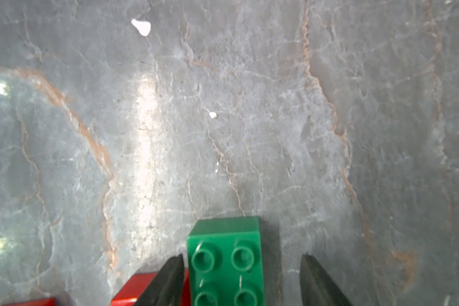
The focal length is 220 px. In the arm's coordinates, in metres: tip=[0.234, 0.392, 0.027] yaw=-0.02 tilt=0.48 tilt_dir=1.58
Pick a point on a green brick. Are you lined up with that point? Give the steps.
Green brick: at (226, 285)
Where the gripper would land: (244, 267)
Error right in the image ≈ -0.007 m
Error up in the image ≈ -0.003 m
Image right, in the arm's axes = (cos(yaw), sin(yaw)) = (cos(-0.02), sin(-0.02)) = (1.000, -0.020)
Image up, in the arm's axes = (-sin(yaw), cos(yaw)) = (0.020, 1.000)
Move = error right × image right + error up × image up = -0.007 × (1.000, -0.020) + (-0.003) × (0.020, 1.000) = (-0.007, -0.003) m
Goal = tip + move = (0.234, 0.392) + (-0.007, -0.003) = (0.227, 0.389) m
Distance to move = √((-0.007)² + (-0.003)²) = 0.008 m
Lined up (within 0.02 m)? 0.008 < 0.02, so yes
